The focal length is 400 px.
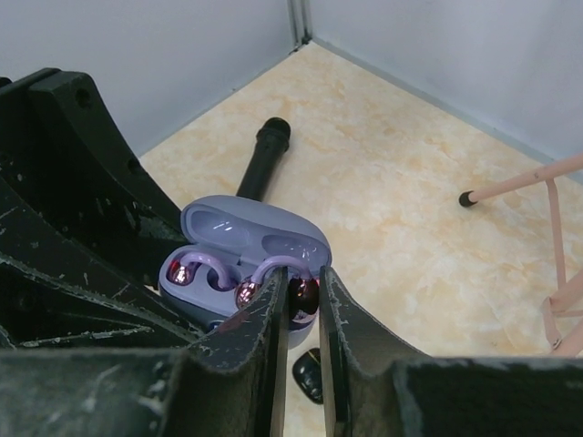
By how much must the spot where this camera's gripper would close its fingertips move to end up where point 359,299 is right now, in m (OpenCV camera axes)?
(0.075, 0.074, 0.312)

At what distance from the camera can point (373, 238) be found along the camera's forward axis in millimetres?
502

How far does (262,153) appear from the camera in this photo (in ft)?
1.83

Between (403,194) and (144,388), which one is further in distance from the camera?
(403,194)

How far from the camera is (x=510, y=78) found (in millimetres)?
529

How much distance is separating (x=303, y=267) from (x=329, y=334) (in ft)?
0.20

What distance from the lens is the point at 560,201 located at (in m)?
0.50

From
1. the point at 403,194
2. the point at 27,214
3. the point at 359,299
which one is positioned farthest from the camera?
the point at 403,194

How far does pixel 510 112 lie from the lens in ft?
1.84

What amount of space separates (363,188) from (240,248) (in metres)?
0.41

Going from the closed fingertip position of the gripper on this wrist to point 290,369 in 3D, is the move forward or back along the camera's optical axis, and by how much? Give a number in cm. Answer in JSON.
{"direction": "forward", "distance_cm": 28.1}

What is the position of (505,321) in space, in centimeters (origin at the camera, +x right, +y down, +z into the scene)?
(23.9, 11.6, 42.3)

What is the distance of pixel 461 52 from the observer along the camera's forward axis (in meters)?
0.56

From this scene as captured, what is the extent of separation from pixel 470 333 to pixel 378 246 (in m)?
0.15

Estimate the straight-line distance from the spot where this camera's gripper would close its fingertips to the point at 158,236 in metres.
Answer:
0.07

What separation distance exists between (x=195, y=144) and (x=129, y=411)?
0.63 meters

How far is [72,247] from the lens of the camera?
0.14m

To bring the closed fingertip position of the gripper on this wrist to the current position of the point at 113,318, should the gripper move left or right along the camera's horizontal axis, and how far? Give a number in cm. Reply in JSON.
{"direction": "left", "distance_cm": 7.1}

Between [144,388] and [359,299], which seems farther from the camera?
[359,299]

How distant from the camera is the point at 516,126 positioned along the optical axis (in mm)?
569

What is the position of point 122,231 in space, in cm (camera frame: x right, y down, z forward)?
(-7.3, 0.6, 17.6)

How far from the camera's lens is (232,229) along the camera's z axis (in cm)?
15.3

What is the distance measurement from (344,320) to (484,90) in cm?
59.4

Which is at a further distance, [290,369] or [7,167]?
[290,369]

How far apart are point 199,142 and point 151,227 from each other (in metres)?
0.49

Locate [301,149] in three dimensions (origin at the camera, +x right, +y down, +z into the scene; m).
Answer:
(0.016, -0.105, 0.602)

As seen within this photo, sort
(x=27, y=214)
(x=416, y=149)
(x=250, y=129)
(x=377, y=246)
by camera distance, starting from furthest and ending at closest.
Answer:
(x=250, y=129), (x=416, y=149), (x=377, y=246), (x=27, y=214)
